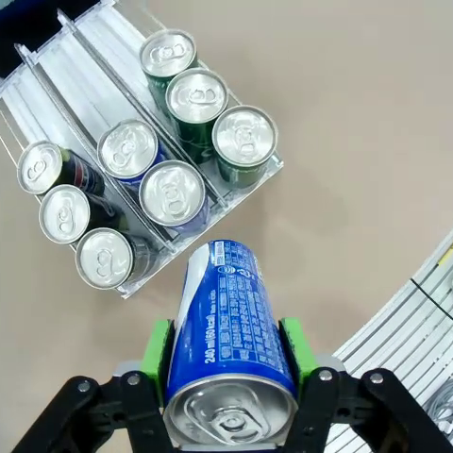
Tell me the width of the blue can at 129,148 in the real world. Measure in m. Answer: 0.050
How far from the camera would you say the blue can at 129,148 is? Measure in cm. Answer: 26.1
